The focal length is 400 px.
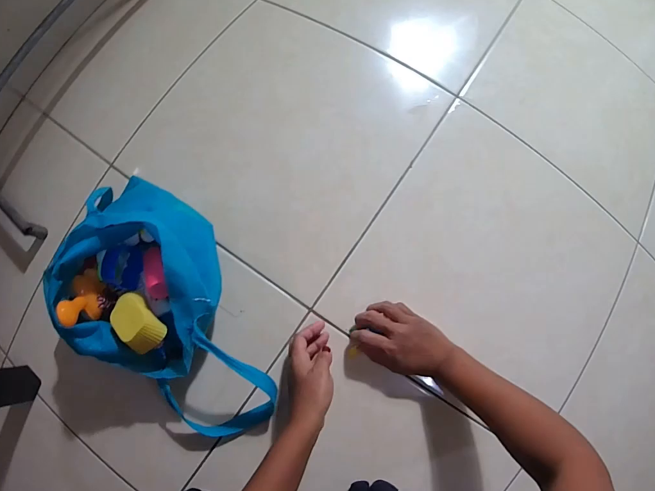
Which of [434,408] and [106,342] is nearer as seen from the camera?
[106,342]

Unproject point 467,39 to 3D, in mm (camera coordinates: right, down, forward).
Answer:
(244, -361, 591)

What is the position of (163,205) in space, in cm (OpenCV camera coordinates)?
(-20.5, -5.2, 46.4)

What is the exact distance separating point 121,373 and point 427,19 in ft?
2.526

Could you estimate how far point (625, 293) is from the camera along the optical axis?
1.663 ft

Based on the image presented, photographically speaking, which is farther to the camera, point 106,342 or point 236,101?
point 236,101

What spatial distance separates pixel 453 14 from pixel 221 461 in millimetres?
828

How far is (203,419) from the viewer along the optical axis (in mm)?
502

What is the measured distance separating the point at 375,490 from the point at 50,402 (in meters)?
0.538

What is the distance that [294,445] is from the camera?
0.372 metres

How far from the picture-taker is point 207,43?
1.982 ft

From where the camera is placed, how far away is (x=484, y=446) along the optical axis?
1.576ft

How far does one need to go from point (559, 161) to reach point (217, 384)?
24.30 inches

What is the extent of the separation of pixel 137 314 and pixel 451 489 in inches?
19.17

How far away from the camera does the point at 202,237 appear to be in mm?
478

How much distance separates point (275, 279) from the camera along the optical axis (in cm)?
53.5

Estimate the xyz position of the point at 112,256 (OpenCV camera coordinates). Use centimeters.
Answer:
(-26.0, 1.0, 43.0)

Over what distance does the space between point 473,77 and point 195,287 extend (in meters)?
0.528

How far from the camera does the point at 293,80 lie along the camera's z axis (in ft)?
1.910

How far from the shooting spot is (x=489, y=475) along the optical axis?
47.0cm
